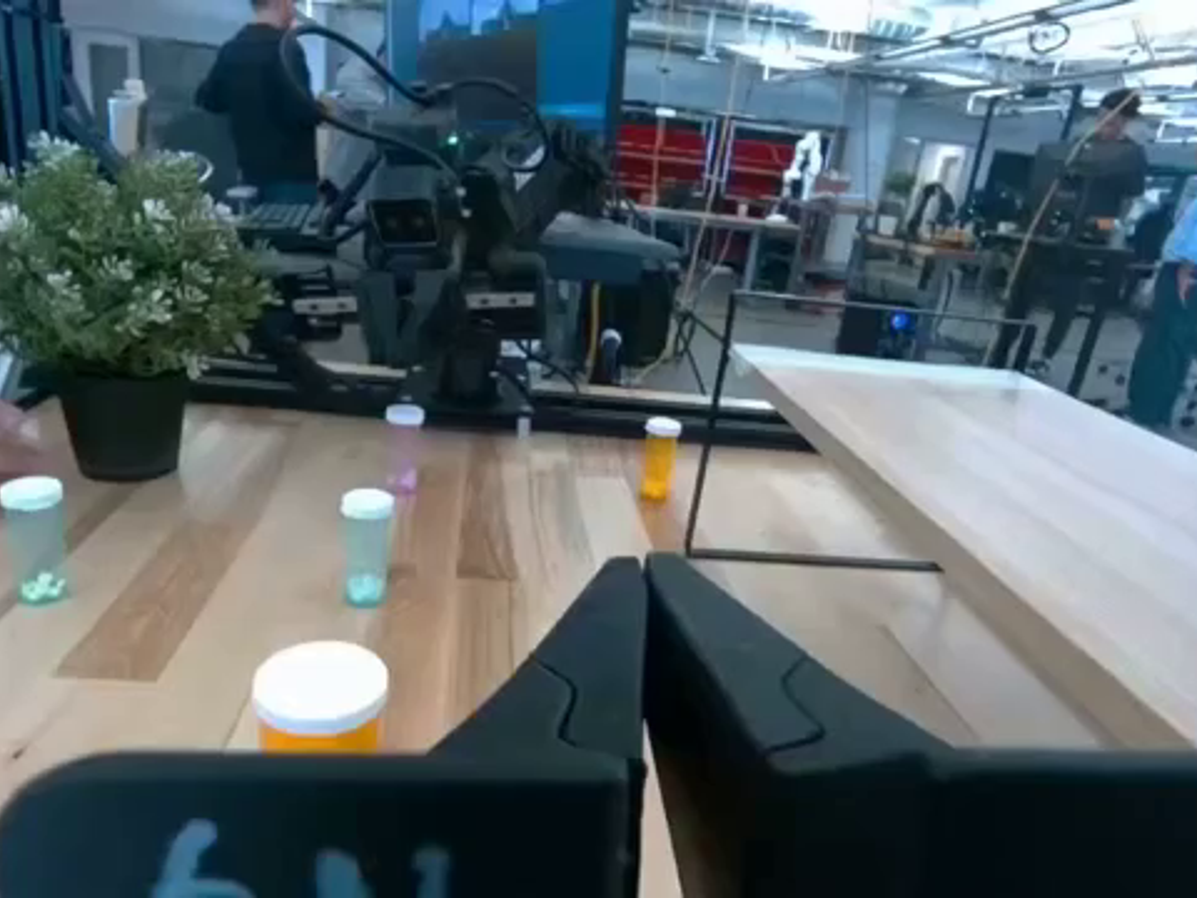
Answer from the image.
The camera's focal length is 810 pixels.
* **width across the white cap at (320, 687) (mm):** 43
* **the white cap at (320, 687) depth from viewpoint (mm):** 271
